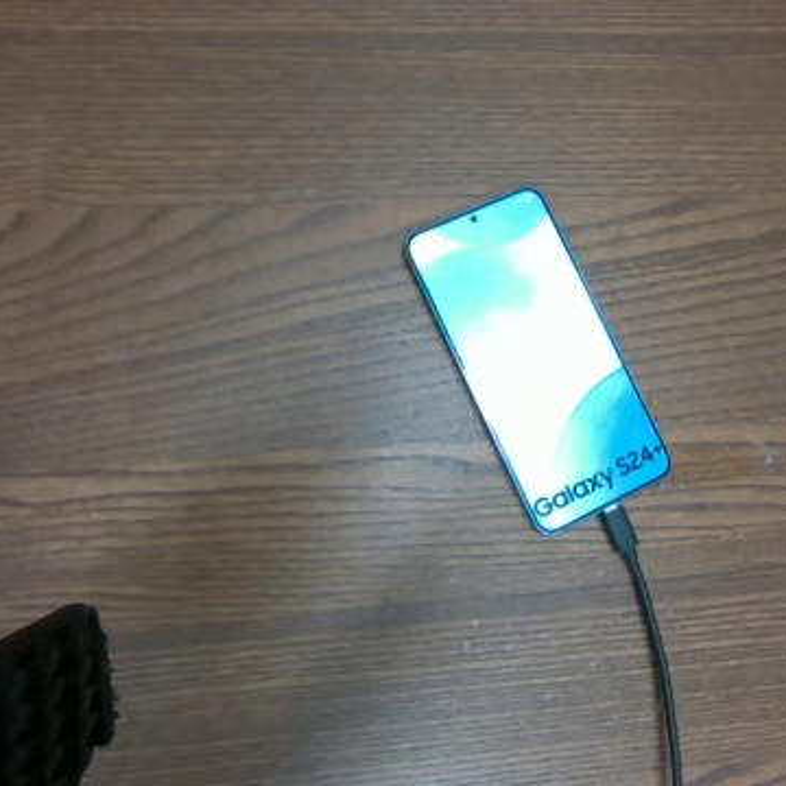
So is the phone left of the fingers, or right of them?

Right

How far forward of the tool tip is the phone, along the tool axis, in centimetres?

Approximately 25.4 centimetres

